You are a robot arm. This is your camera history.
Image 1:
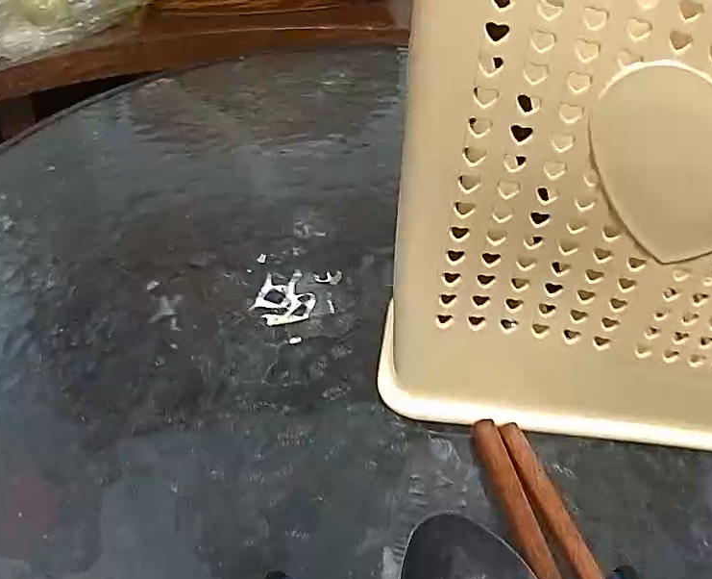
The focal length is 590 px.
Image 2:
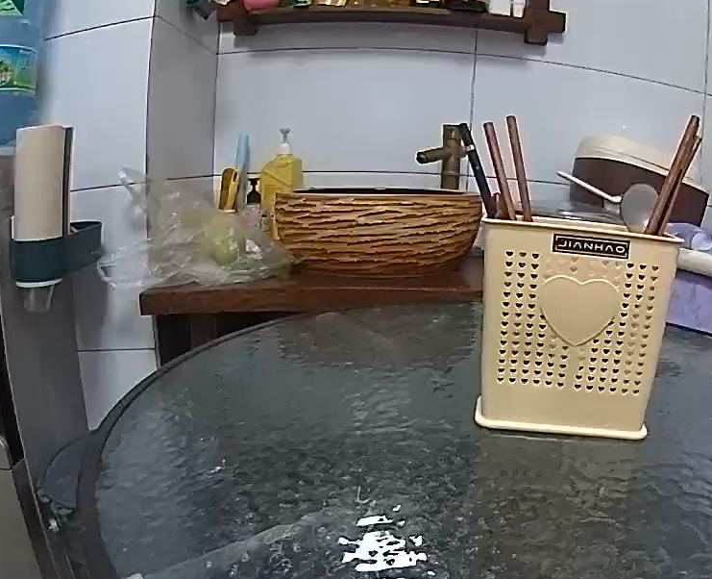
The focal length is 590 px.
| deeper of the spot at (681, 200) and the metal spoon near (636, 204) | the spot at (681, 200) |
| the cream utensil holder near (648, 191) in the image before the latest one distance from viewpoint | 4.7 inches |
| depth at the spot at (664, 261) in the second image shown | 14.5 inches |
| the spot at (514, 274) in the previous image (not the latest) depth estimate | 5.7 inches |
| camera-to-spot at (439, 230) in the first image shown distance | 5.5 inches |
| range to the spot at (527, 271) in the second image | 15.5 inches |
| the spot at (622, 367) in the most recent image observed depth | 15.4 inches |
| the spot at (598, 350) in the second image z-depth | 15.5 inches |
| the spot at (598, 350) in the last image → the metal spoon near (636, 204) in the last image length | 4.8 inches |
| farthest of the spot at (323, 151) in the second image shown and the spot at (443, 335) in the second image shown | the spot at (323, 151) in the second image shown |
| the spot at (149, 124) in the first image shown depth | 14.8 inches |
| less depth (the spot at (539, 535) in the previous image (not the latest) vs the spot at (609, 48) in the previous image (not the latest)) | the spot at (609, 48) in the previous image (not the latest) |
